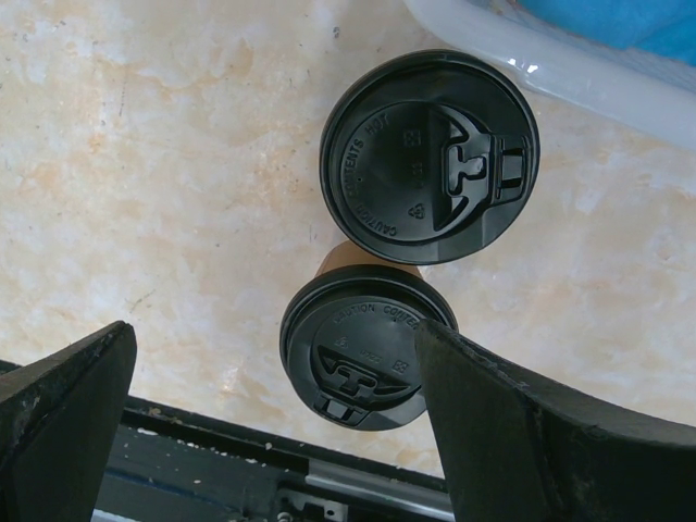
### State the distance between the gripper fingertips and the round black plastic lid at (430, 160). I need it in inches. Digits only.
3.7

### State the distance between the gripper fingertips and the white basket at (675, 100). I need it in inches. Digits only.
6.3

